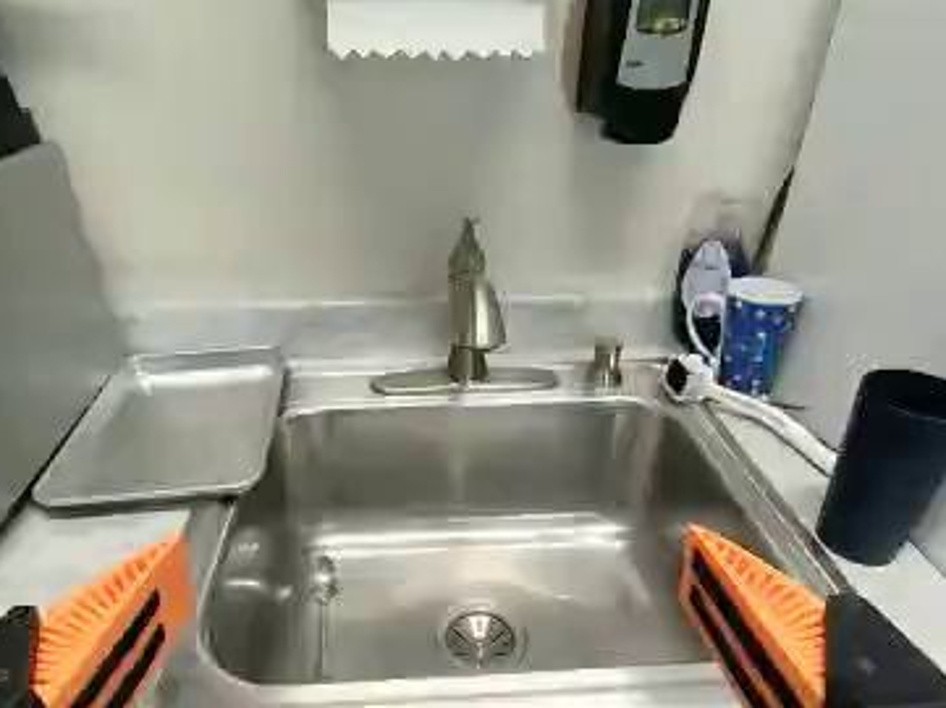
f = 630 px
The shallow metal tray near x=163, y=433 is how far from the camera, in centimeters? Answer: 76.6 centimeters
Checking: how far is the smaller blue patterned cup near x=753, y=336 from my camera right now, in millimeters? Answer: 781 millimeters
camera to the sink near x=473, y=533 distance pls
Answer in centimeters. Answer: 89.0 centimeters
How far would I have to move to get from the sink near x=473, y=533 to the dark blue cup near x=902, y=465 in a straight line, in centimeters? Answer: 51.5 centimeters
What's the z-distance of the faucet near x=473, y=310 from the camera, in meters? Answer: 0.626 meters
